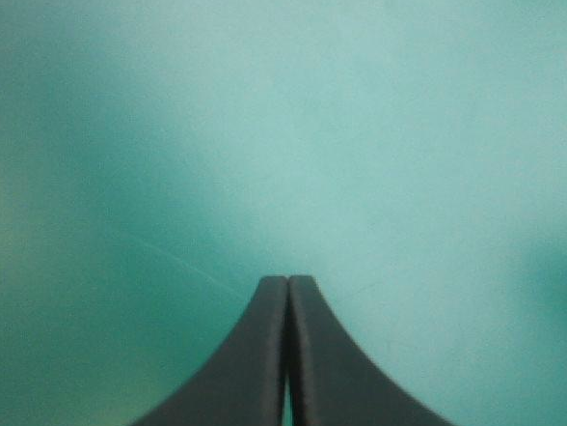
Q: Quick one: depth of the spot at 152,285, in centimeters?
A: 30.6 centimeters
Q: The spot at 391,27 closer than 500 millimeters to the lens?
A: yes
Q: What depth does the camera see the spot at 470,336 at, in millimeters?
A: 302 millimeters
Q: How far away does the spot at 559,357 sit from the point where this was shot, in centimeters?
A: 30.0 centimeters
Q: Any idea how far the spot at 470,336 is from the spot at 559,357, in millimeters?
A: 55 millimeters
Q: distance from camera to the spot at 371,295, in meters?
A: 0.305 meters
